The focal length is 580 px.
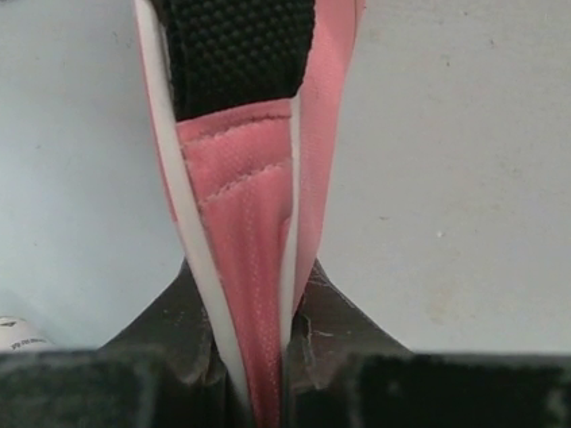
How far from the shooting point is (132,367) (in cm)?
3.4

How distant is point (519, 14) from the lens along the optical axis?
23.0 centimetres

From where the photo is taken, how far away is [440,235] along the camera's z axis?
10.13 inches

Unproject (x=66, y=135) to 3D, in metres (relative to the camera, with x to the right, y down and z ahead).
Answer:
(-0.160, -0.058, 0.417)

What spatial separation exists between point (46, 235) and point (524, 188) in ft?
1.143

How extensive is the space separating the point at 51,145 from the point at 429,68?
0.975ft

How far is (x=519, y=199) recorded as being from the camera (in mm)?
236

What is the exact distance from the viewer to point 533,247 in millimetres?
235

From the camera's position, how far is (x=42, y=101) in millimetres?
434

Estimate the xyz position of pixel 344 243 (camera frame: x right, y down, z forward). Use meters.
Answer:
(0.029, 0.014, 0.286)

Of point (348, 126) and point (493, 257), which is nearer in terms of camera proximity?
point (493, 257)

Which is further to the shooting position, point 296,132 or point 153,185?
point 153,185

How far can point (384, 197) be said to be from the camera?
10.70 inches

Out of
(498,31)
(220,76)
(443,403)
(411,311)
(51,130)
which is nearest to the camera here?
(443,403)

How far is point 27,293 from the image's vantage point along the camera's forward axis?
46.3 cm

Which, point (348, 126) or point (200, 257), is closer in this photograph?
point (200, 257)

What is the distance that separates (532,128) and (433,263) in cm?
7.1

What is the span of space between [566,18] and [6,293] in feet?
1.495

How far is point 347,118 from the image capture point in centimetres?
28.0

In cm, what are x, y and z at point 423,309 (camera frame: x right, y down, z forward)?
(6.1, 4.2, 26.5)

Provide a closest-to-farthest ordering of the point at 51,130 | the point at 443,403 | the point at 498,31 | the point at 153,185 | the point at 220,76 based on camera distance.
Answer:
the point at 443,403 → the point at 220,76 → the point at 498,31 → the point at 153,185 → the point at 51,130

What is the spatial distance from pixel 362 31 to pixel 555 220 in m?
0.120
